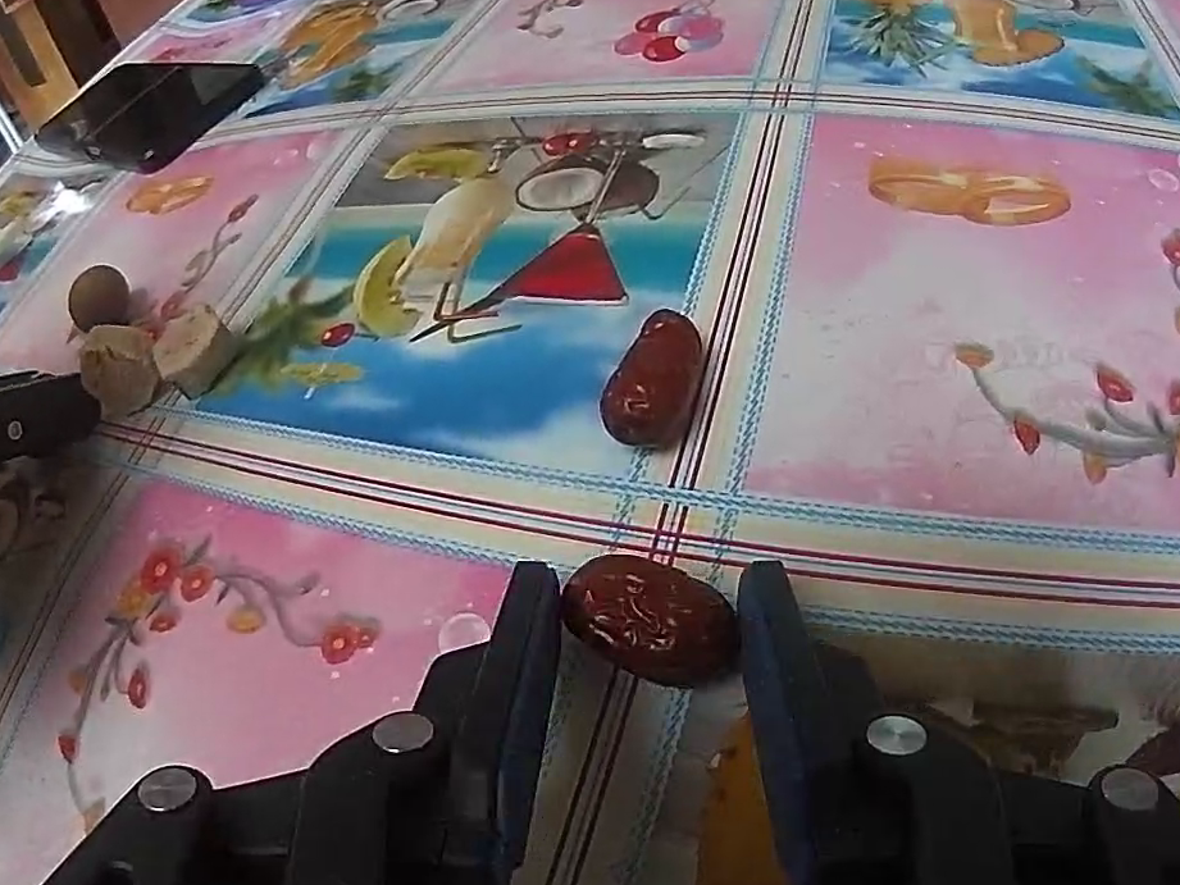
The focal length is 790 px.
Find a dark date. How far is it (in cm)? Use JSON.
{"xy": [656, 623], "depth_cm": 11.8}
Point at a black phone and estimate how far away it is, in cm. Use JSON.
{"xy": [136, 114], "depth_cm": 31.8}
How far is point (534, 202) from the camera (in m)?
0.212
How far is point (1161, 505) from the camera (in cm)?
12.3
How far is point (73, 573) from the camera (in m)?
0.155
